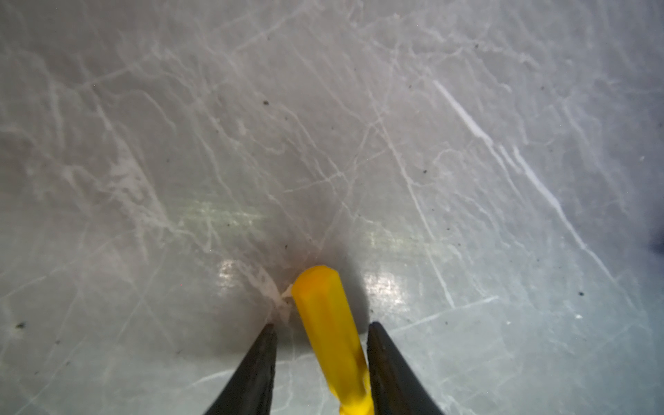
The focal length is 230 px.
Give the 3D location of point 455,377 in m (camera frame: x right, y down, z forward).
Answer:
(0.062, 0.077, 0.111)

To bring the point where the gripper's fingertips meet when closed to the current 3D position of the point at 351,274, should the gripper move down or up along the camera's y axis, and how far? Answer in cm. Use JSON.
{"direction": "up", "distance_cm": 2.4}

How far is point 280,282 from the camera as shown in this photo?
3.66 inches

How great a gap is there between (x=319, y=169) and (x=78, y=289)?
9.8 cm

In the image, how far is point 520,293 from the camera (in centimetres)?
10.5

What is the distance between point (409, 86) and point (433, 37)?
0.017 metres

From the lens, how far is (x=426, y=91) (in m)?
0.084

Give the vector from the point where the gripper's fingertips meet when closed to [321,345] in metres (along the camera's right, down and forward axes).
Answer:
(-0.001, -0.002, -0.009)

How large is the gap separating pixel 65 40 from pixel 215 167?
0.055 meters

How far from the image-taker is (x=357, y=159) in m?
0.086

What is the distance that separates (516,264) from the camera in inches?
4.01

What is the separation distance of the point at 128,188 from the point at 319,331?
82 mm

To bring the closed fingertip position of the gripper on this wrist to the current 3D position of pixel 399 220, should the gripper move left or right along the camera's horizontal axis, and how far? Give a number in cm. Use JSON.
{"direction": "right", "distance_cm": 3.0}

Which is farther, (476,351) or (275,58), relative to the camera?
(476,351)

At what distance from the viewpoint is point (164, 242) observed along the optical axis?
0.281 ft

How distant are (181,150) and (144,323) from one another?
0.065 m

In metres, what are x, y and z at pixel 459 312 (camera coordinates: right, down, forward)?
(0.060, 0.045, 0.104)

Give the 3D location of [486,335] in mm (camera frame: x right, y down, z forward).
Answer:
(74, 57, 108)

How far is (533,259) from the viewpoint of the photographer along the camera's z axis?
0.335 ft

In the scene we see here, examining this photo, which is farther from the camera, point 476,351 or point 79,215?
point 476,351

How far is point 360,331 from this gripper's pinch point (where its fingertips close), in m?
0.017

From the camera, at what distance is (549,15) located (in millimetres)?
83

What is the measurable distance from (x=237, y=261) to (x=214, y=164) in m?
0.035

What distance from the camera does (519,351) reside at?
11.1 cm

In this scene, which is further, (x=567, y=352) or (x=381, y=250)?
(x=567, y=352)
